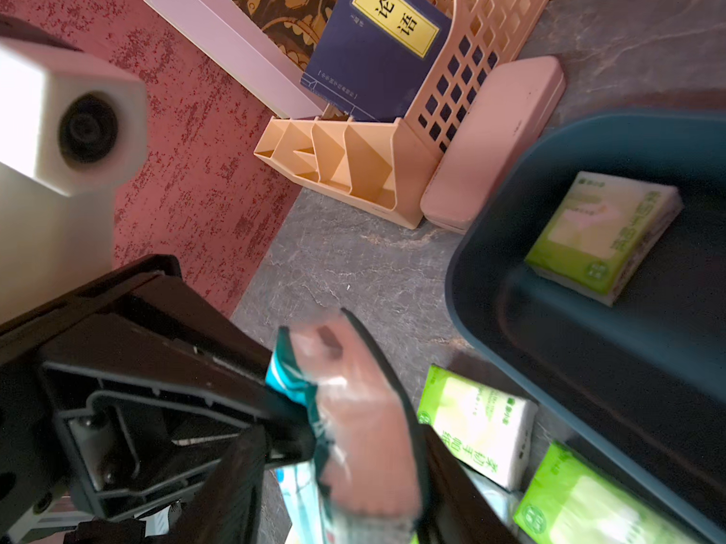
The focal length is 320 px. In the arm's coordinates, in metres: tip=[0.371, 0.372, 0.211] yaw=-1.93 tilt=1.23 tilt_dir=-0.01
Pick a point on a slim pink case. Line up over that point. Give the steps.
Slim pink case: pixel (495, 141)
Spot straight below the gripper: (333, 444)
Gap right in the picture: about 0.056 m
Gap up in the picture: about 0.242 m
Picture right, in the arm's axes = (cos(yaw), sin(yaw)) = (cos(-1.93), sin(-1.93)) = (-0.352, -0.936)
Picture up, in the arm's axes = (-sin(yaw), cos(yaw)) = (0.936, -0.352)
Move = gap right * picture right + gap up * picture up = 0.056 * (-0.352, -0.936) + 0.242 * (0.936, -0.352) = (0.207, -0.138) m
Target = tip + move = (0.371, 0.372) + (0.207, -0.138) = (0.578, 0.234) m
Length of the move = sqrt(0.207^2 + (-0.138)^2) = 0.249 m
Lined up before moving (within 0.02 m)? 0.249 >= 0.02, so no
